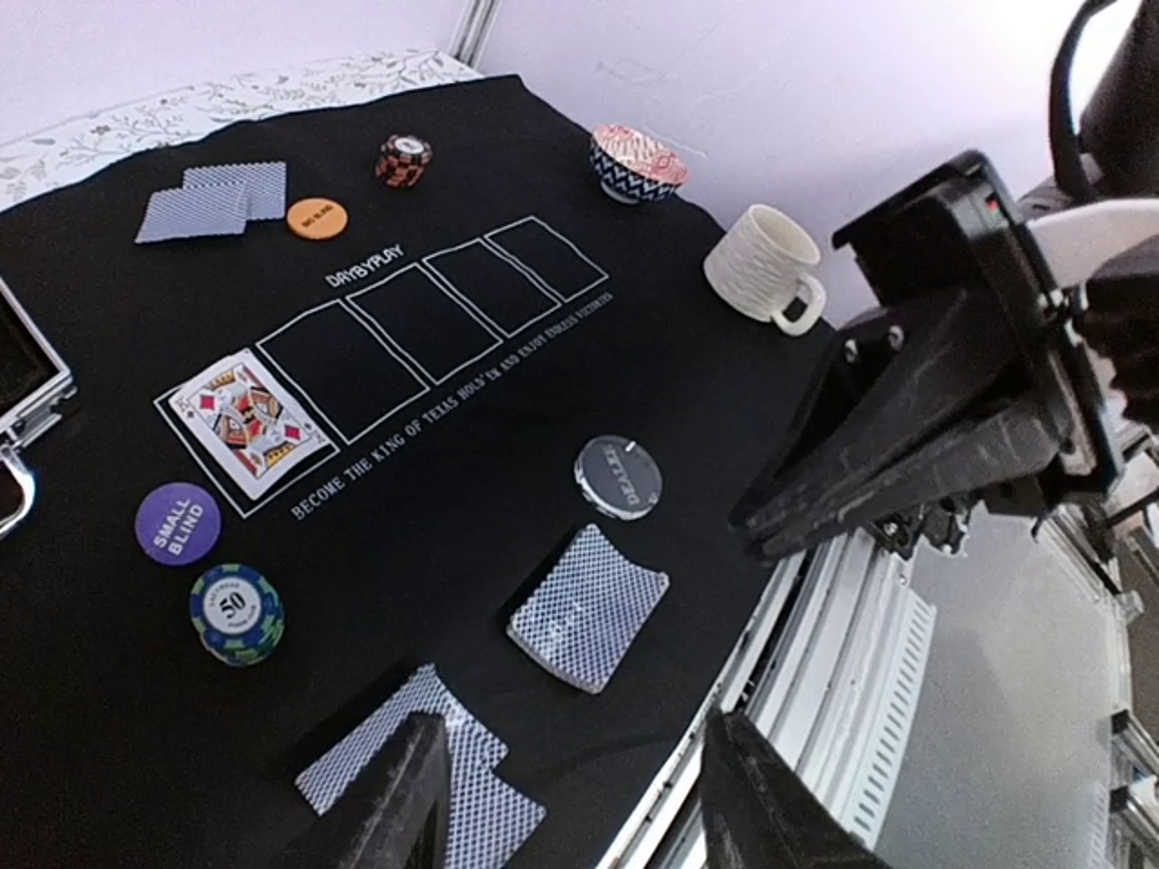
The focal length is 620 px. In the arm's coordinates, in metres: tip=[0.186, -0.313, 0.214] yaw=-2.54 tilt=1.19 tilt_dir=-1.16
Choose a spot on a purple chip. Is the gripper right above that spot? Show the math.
Purple chip: at (178, 516)
Going straight down, the gripper lands at: (391, 806)
Gap right in the picture ≈ -0.133 m
Gap up in the picture ≈ 0.118 m
Picture right, in the arm's axes = (cos(yaw), sin(yaw)) = (cos(-2.54), sin(-2.54)) = (-0.824, -0.566)
Picture up, in the arm's axes = (-sin(yaw), cos(yaw)) = (0.566, -0.824)
Move = gap right × picture right + gap up × picture up = -0.133 × (-0.824, -0.566) + 0.118 × (0.566, -0.824) = (0.176, -0.022) m
Goal = tip + move = (0.186, -0.313) + (0.176, -0.022) = (0.362, -0.335) m
Length of the move = √(0.176² + (-0.022)²) = 0.177 m
Lined up (within 0.02 m)? 0.177 ≥ 0.02, so no
